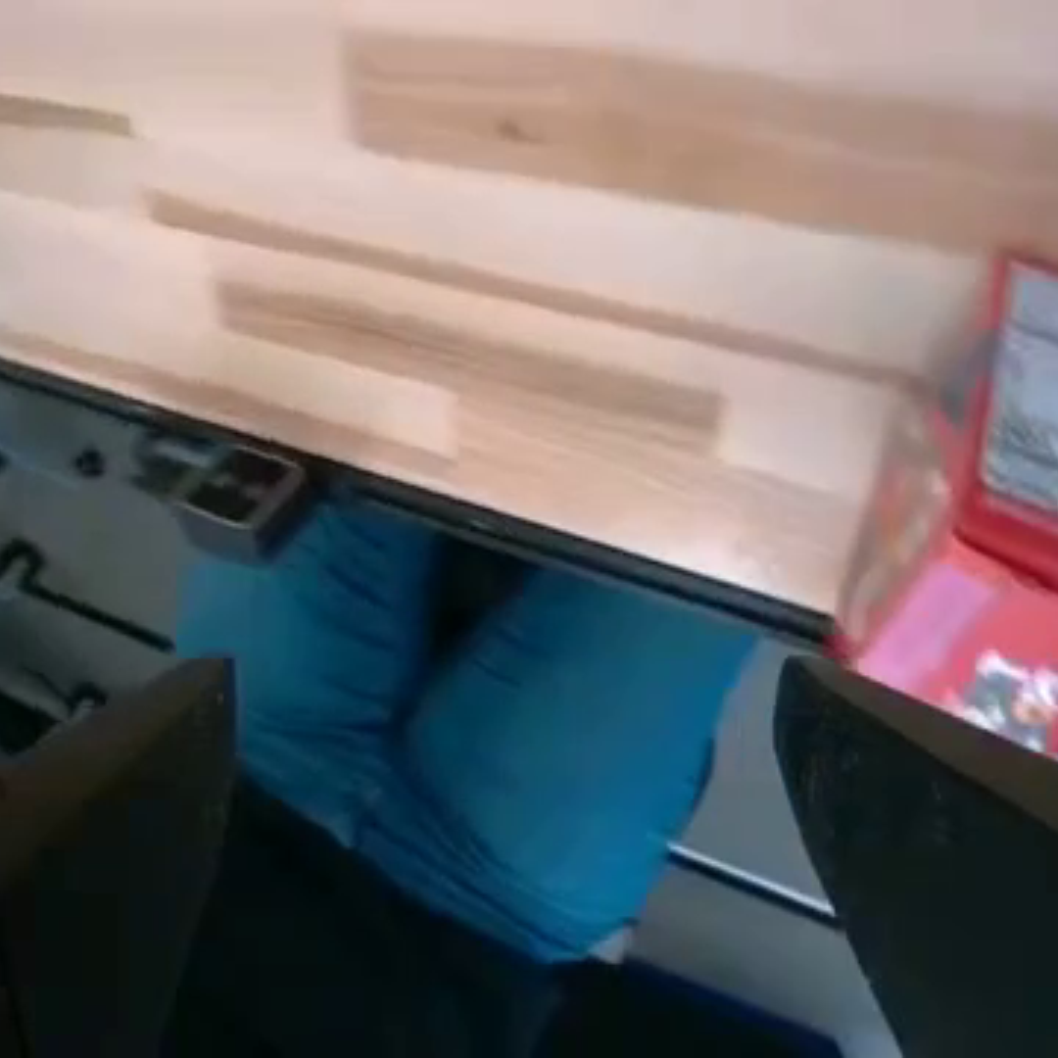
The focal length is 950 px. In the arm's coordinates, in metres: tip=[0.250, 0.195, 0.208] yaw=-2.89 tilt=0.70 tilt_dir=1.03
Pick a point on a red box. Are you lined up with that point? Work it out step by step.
Red box: pixel (1021, 589)
Where the gripper would land, going straight down: (912, 70)
Offset right in the picture: about 0.060 m
Offset up in the picture: about -0.040 m
Picture right, in the arm's axes = (cos(yaw), sin(yaw)) = (cos(-2.89), sin(-2.89)) = (-0.969, -0.249)
Picture up, in the arm's axes = (-sin(yaw), cos(yaw)) = (0.249, -0.969)
Move = offset right * picture right + offset up * picture up = 0.060 * (-0.969, -0.249) + (-0.040) * (0.249, -0.969) = (-0.068, 0.024) m
Target = tip + move = (0.250, 0.195) + (-0.068, 0.024) = (0.182, 0.219) m
Length of the move = sqrt((-0.068)^2 + 0.024^2) = 0.072 m
Lined up (within 0.02 m)? 0.072 >= 0.02, so no
